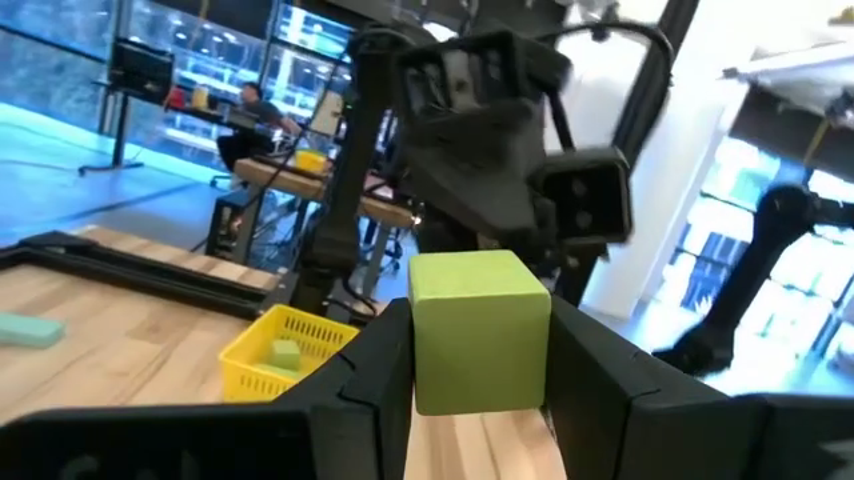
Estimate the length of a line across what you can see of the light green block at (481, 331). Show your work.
Actual size ≈ 2.8 cm
Edge pixels: (414, 335), (548, 328)
Size in the image = √((548 − 414)² + (335 − 328)²) = 134 px
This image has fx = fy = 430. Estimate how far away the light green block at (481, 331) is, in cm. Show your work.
Distance = focal length × actual size / size in the image = 430 × 2.8 / 134 = 9.0 cm
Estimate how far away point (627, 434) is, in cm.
6.1
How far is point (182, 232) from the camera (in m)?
2.905
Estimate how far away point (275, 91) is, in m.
3.992
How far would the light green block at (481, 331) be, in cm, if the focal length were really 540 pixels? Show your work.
Distance = focal length × actual size / size in the image = 540 × 2.8 / 134 = 11.3 cm
